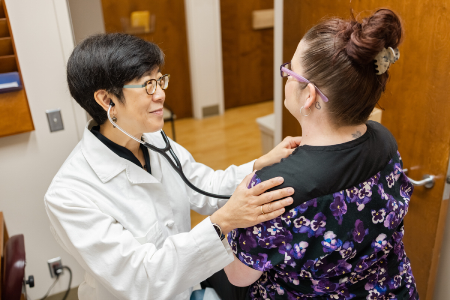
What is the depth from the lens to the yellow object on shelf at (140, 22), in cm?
395.5
